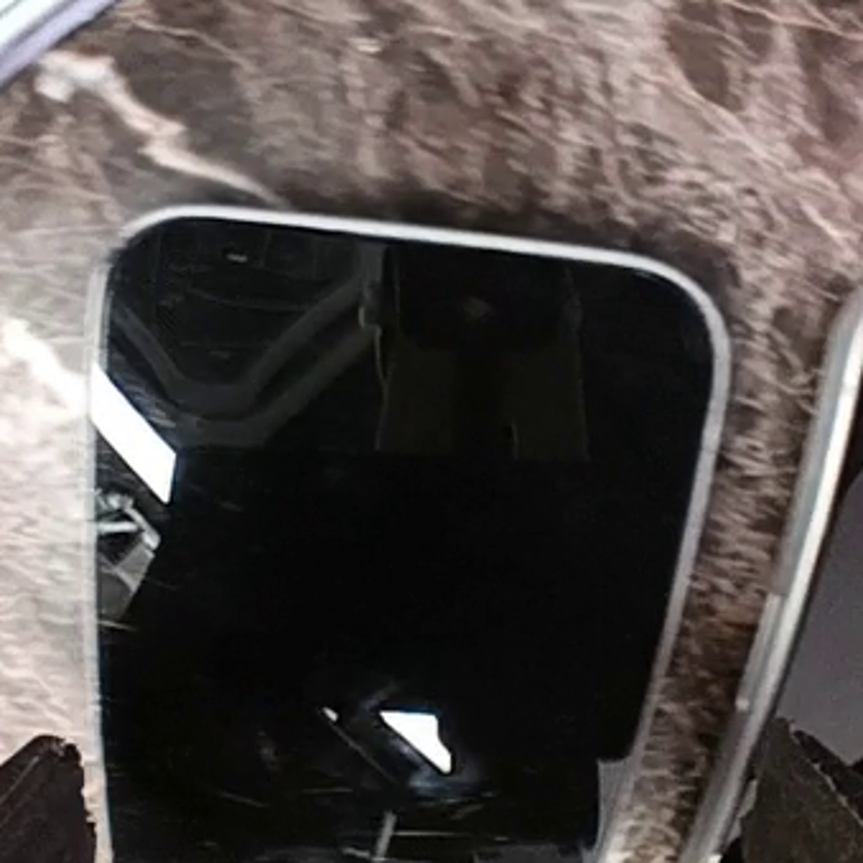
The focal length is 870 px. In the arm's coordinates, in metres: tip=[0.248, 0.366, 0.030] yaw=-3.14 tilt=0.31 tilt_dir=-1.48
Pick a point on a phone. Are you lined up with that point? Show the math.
Phone: at (403, 462)
Spot straight below the gripper: (423, 731)
Gap right in the picture ≈ -0.002 m
Gap up in the picture ≈ 0.037 m
Picture right, in the arm's axes = (cos(yaw), sin(yaw)) = (cos(-3.14), sin(-3.14)) = (-1.000, -0.002)
Picture up, in the arm's axes = (-sin(yaw), cos(yaw)) = (0.002, -1.000)
Move = gap right × picture right + gap up × picture up = -0.002 × (-1.000, -0.002) + 0.037 × (0.002, -1.000) = (0.002, -0.037) m
Target = tip + move = (0.248, 0.366) + (0.002, -0.037) = (0.250, 0.329) m
Length of the move = √(0.002² + (-0.037)²) = 0.037 m
Lined up (within 0.02 m)? 0.037 ≥ 0.02, so no
